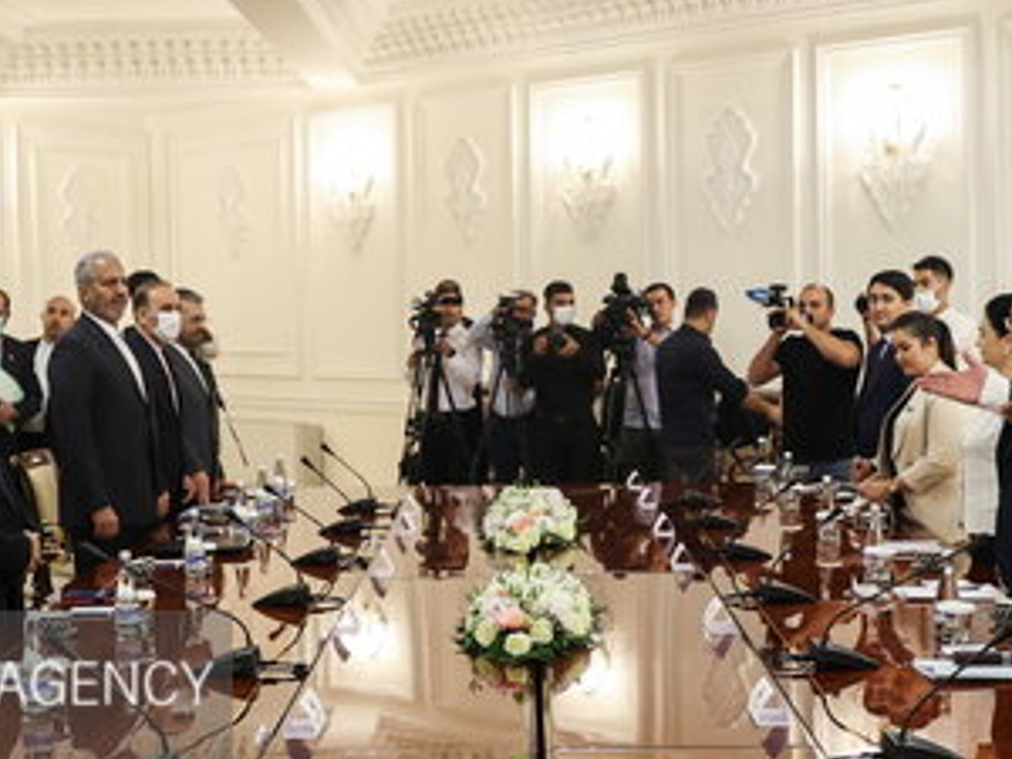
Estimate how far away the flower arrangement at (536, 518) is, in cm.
442.4
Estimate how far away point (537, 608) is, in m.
2.975
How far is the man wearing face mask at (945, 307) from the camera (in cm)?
684.2
